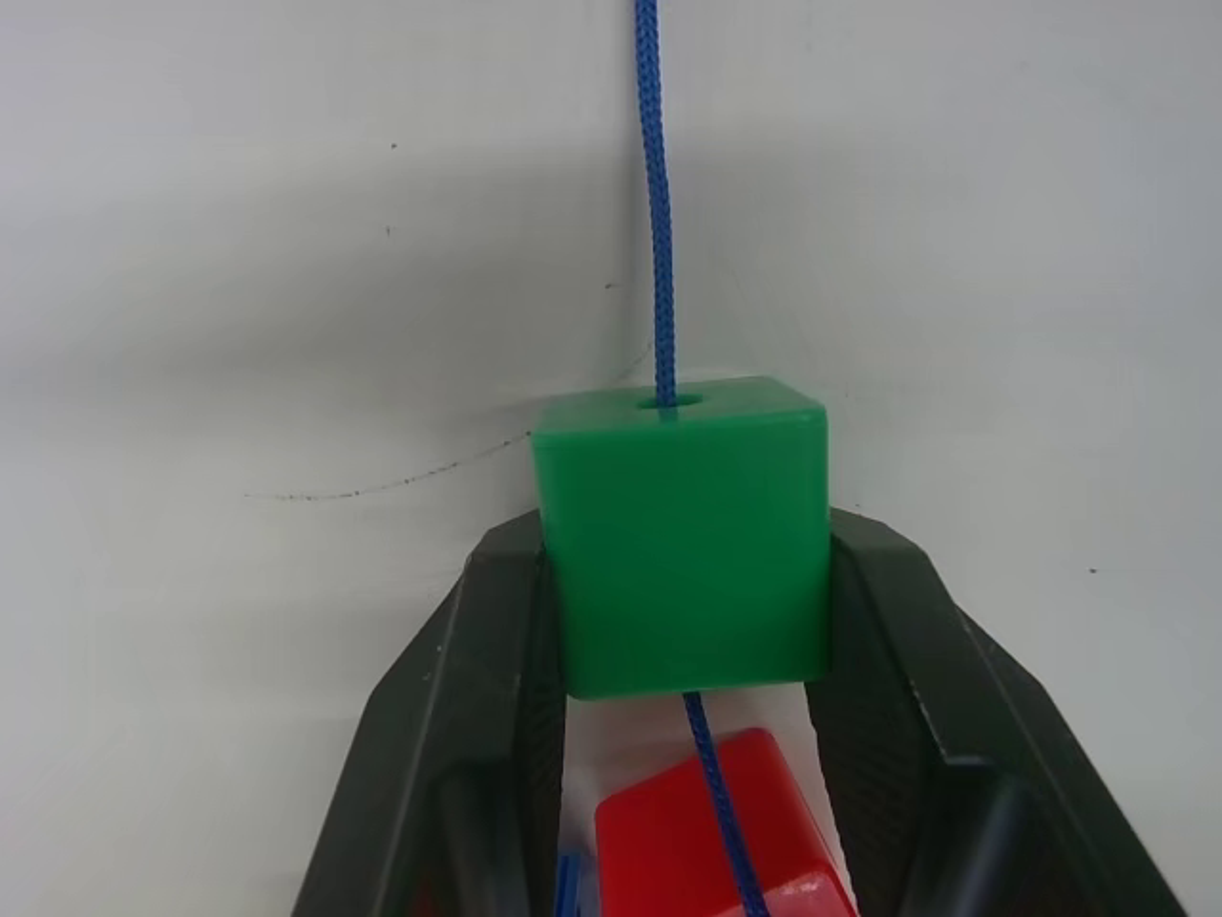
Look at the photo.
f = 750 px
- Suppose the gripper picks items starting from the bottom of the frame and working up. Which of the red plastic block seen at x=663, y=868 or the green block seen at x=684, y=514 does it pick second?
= the green block
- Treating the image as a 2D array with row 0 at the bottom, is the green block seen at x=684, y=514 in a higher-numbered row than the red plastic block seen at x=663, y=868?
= yes
